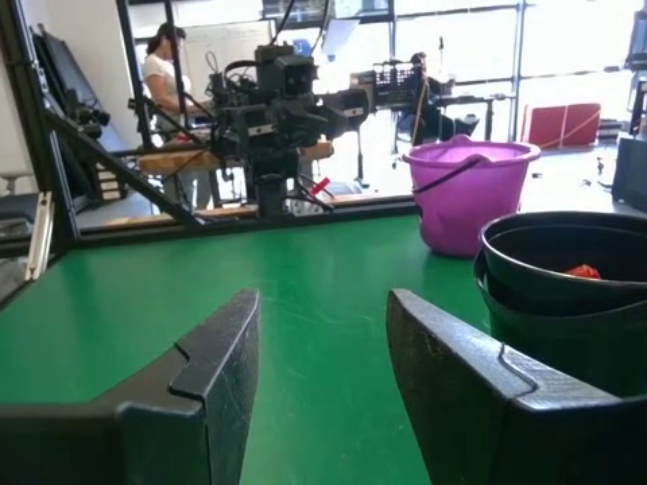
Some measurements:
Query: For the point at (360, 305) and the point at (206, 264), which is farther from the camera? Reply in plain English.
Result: That's the point at (206, 264).
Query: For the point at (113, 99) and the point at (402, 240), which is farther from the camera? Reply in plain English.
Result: That's the point at (113, 99).
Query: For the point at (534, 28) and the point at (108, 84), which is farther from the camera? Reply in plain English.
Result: That's the point at (534, 28).
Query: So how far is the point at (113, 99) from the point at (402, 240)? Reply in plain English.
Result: Approximately 339 cm.
